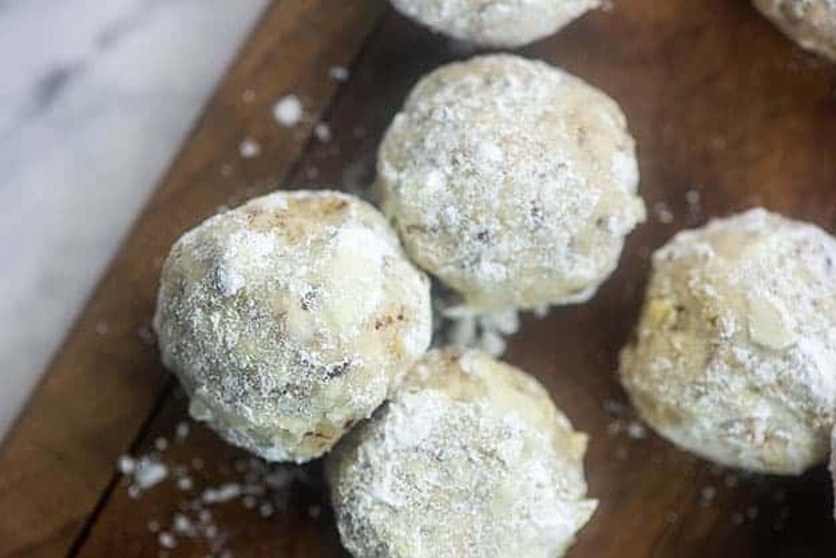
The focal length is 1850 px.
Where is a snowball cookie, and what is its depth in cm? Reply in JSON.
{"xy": [290, 320], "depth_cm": 23.4}
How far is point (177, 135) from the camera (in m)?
0.28
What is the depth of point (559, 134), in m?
0.25
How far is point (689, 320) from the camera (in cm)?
25.1
